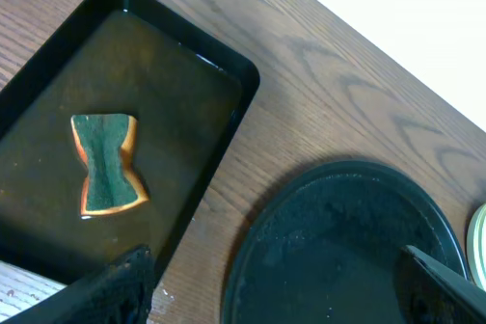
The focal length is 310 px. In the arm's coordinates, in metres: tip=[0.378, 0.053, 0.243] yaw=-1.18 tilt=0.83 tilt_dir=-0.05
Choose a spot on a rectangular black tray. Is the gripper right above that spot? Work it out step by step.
Rectangular black tray: pixel (129, 62)
Spot straight below the gripper: (168, 244)
Error right in the image ≈ -0.060 m
Error up in the image ≈ 0.189 m
Image right, in the arm's axes = (cos(yaw), sin(yaw)) = (cos(-1.18), sin(-1.18)) = (0.381, -0.925)
Image up, in the arm's axes = (-sin(yaw), cos(yaw)) = (0.925, 0.381)
Move = error right × image right + error up × image up = -0.060 × (0.381, -0.925) + 0.189 × (0.925, 0.381) = (0.152, 0.128) m
New position = tip + move = (0.378, 0.053) + (0.152, 0.128) = (0.530, 0.181) m
Distance to move = √(0.152² + 0.128²) = 0.199 m
Lined up (within 0.02 m)? 0.199 ≥ 0.02, so no
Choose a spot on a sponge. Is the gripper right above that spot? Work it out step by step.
Sponge: pixel (103, 131)
Spot straight below the gripper: (168, 244)
Error right in the image ≈ -0.070 m
Error up in the image ≈ 0.099 m
Image right, in the arm's axes = (cos(yaw), sin(yaw)) = (cos(-1.18), sin(-1.18)) = (0.381, -0.925)
Image up, in the arm's axes = (-sin(yaw), cos(yaw)) = (0.925, 0.381)
Move = error right × image right + error up × image up = -0.070 × (0.381, -0.925) + 0.099 × (0.925, 0.381) = (0.065, 0.102) m
New position = tip + move = (0.378, 0.053) + (0.065, 0.102) = (0.443, 0.155) m
Distance to move = √(0.065² + 0.102²) = 0.121 m
Lined up (within 0.02 m)? 0.121 ≥ 0.02, so no
